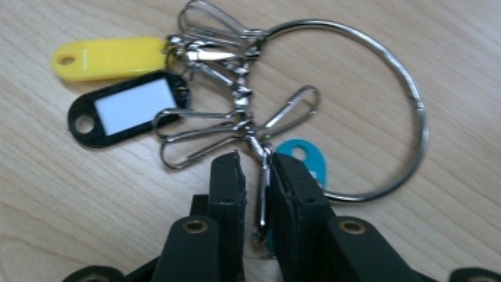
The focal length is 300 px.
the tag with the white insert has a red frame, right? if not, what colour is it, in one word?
black

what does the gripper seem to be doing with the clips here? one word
grasping

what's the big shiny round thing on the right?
a metal ring

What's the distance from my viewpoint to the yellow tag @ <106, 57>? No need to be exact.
124 mm

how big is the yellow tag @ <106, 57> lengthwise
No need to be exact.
45 mm

